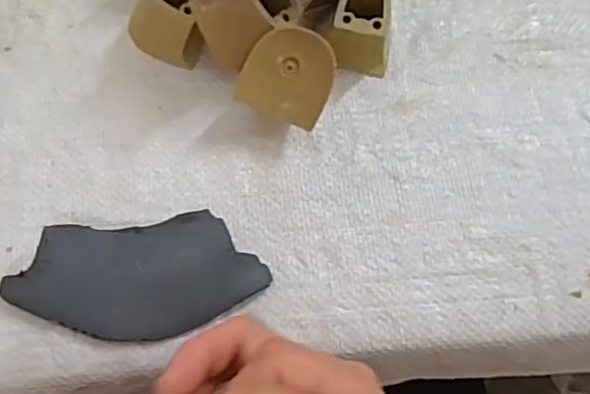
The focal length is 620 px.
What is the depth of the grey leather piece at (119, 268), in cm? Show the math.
Edges: (0, 294), (268, 267)
Real size ≈ 13.4 cm
Size in pixels = √((268 - 0)² + (294 - 267)²) = 269 px
Distance = focal length · real size / size in pixels = 620 · 13.4 / 269 = 30.9 cm
